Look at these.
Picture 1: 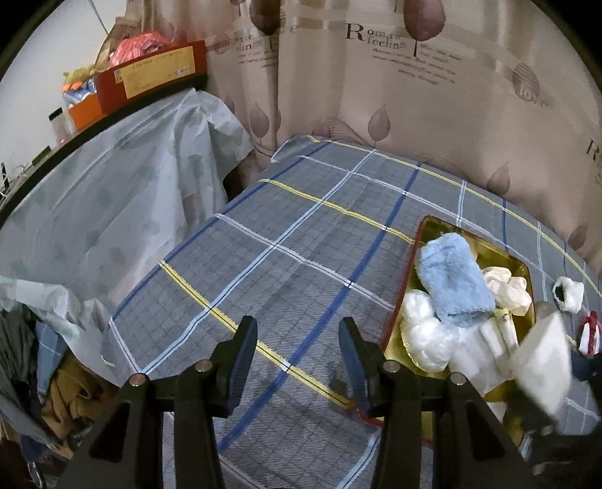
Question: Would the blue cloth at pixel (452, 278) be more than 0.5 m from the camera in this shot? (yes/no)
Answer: No.

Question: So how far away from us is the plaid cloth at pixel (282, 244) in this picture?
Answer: 0.285 m.

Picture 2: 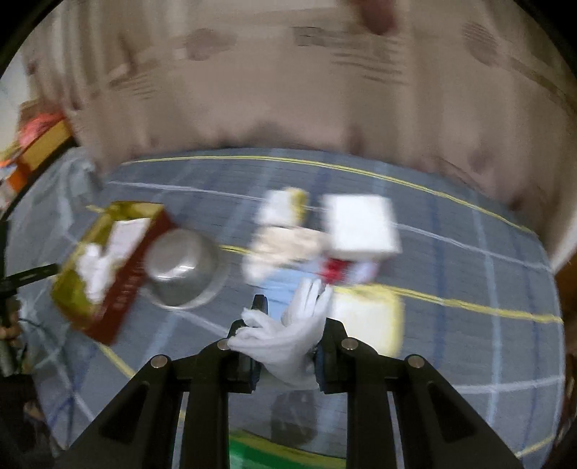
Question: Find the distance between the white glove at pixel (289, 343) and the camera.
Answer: 0.084 m.

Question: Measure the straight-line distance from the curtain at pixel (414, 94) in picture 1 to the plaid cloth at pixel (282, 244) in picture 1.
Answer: 0.389 m.

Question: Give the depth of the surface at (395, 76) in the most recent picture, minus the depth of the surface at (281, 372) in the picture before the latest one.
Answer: 0.059 m.

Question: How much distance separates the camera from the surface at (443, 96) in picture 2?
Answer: 0.238 m.

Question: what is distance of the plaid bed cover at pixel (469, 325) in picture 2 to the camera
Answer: 0.198 m.

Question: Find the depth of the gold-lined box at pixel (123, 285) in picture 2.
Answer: 0.242 m.

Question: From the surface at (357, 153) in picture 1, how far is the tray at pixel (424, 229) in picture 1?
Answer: 0.272 m.

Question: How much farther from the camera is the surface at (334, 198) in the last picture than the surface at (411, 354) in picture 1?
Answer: 0.079 m.

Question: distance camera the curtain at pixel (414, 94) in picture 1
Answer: 0.318 m.

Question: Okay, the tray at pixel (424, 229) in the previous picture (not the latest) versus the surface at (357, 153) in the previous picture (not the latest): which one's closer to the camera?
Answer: The tray at pixel (424, 229) in the previous picture (not the latest).

